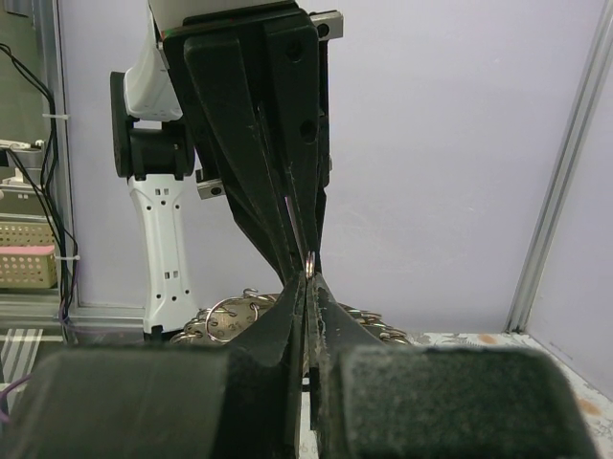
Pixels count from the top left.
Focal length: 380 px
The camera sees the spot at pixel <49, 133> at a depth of 25.2 inches.
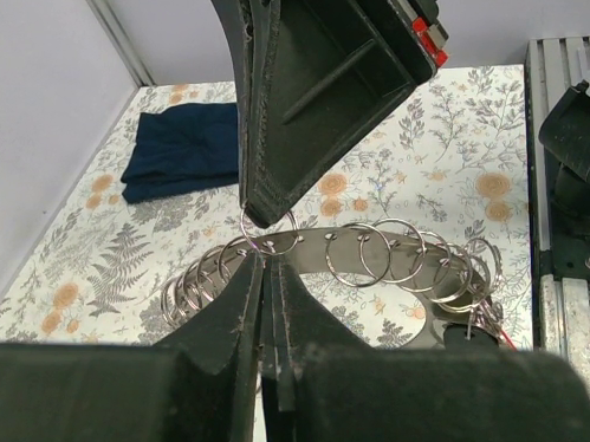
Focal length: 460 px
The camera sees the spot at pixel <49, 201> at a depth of 30.2 inches.
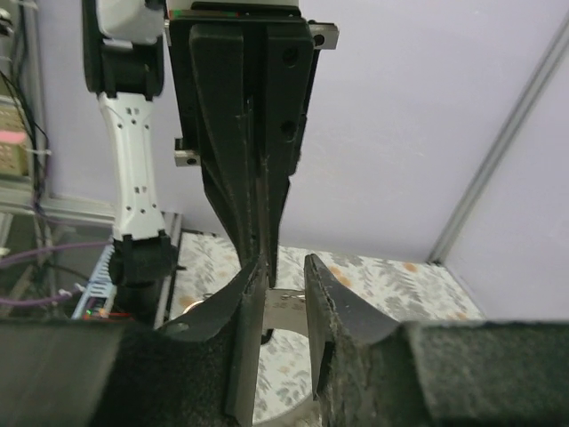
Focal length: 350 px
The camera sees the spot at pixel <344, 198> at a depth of 34.7 inches.
